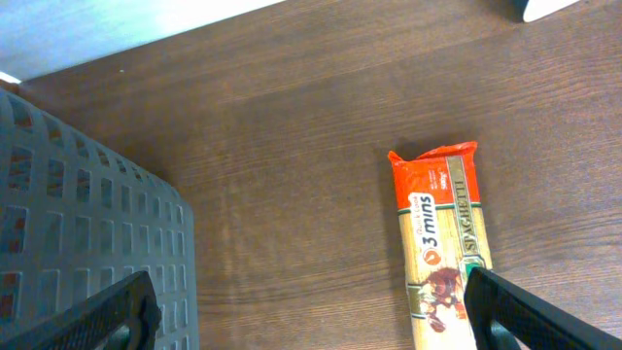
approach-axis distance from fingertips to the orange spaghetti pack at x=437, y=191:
21.4 centimeters
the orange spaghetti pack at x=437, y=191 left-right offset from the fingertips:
Right by 13.0 centimeters
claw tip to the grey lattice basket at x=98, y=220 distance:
20.8 centimeters
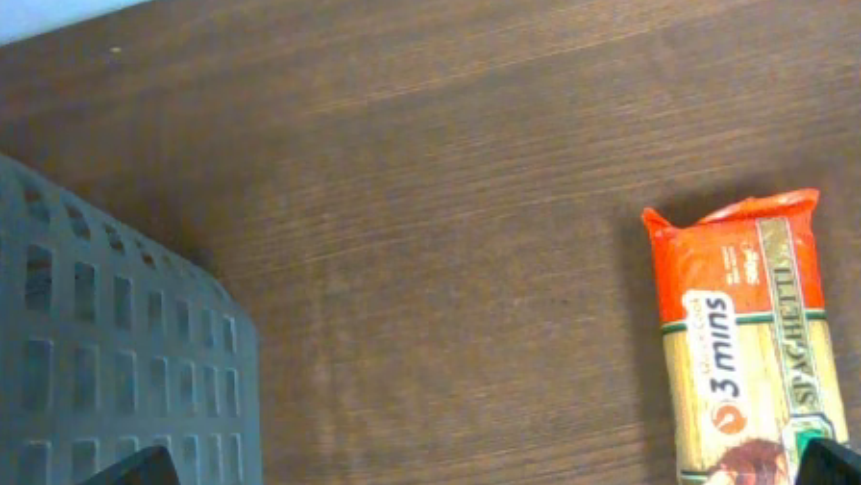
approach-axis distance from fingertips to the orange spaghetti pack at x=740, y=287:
21.4 centimeters
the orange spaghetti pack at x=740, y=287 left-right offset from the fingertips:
Right by 13.0 centimeters
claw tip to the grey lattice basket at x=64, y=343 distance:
20.8 centimeters
